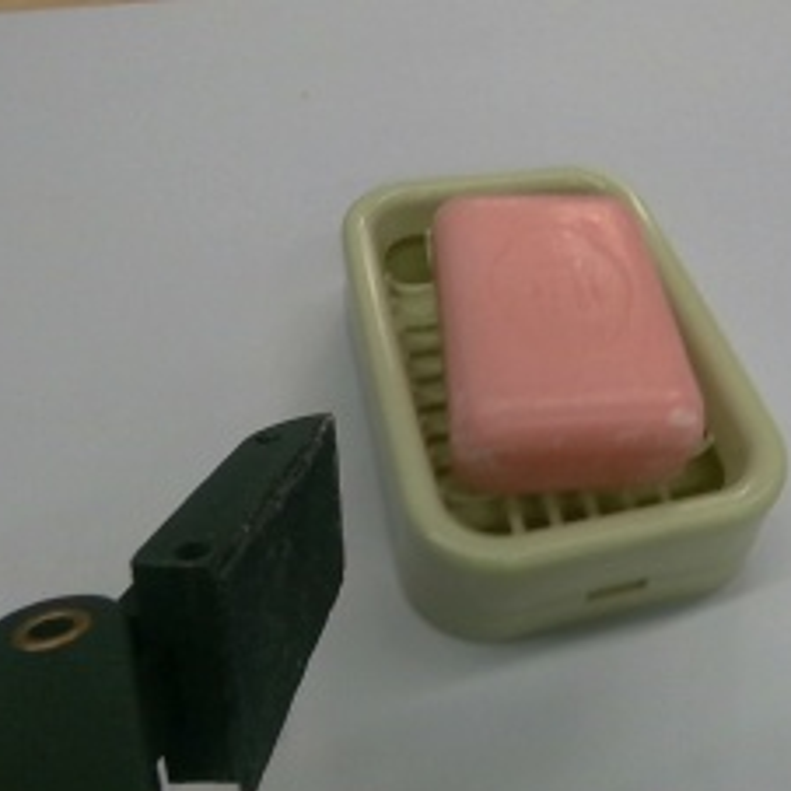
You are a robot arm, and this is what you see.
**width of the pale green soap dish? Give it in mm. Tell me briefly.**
Close to 85 mm.

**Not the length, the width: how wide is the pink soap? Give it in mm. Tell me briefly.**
Approximately 50 mm.

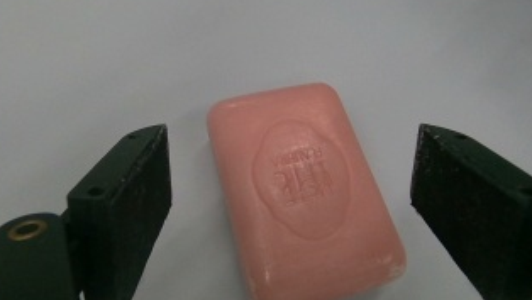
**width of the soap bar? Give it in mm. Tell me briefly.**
Close to 48 mm.

